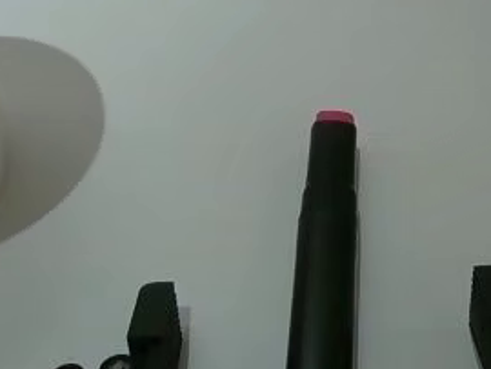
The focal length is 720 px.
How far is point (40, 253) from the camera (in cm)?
19.8
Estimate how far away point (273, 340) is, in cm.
18.1
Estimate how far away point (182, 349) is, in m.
0.179
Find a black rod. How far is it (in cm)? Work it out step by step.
Position in the image: (320, 344)
Opposite edges: (296, 278), (354, 280)
Apparent size = sqrt((354 - 296)**2 + (280 - 278)**2) = 58 px
Actual size ~ 1.4 cm
Distance = focal length * actual size / apparent size = 720 * 1.4 / 58 = 17.4 cm
